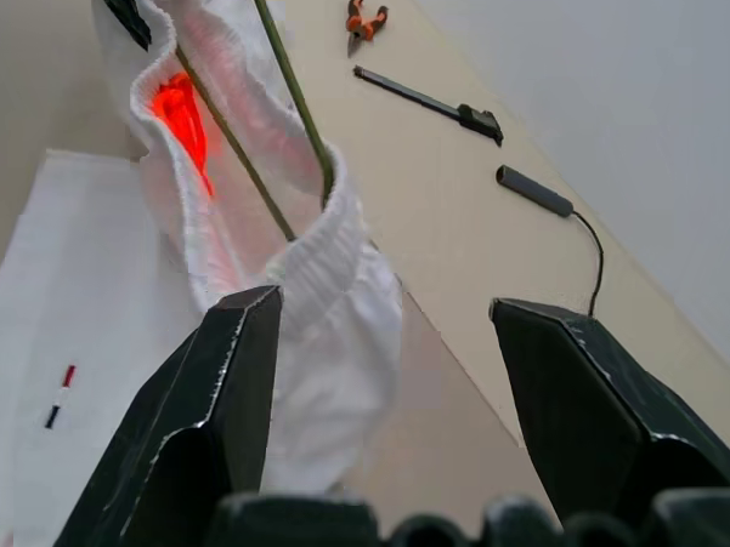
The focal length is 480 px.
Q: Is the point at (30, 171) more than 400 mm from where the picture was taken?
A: nope
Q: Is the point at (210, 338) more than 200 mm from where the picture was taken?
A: nope
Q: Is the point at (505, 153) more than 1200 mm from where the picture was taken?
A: nope
